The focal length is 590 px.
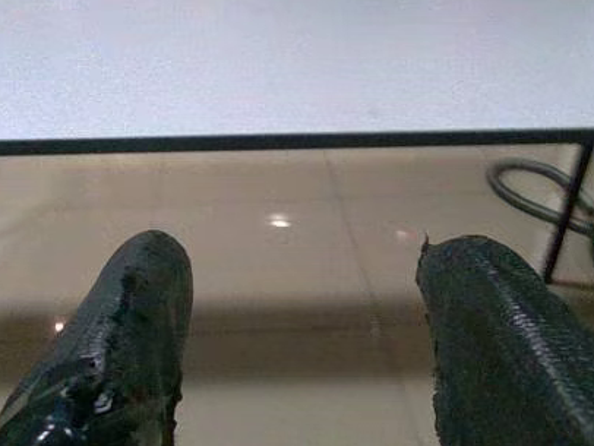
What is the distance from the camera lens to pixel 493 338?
7.4cm

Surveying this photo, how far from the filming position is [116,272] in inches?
3.07

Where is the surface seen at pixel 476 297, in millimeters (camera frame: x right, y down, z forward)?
(23, 10, 79)

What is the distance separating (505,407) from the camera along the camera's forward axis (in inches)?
2.78

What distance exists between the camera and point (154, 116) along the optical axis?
48.7 cm

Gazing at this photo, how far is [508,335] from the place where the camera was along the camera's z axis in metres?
0.07

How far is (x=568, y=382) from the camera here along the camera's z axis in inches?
2.50

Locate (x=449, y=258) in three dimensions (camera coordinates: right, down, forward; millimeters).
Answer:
(23, 5, 91)

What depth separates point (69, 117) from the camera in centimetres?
48.1

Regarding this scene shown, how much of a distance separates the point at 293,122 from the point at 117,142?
0.14 m

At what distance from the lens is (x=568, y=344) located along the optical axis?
67 mm

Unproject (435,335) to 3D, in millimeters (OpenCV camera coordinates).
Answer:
(23, 19, 100)

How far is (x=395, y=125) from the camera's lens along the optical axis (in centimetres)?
48.0
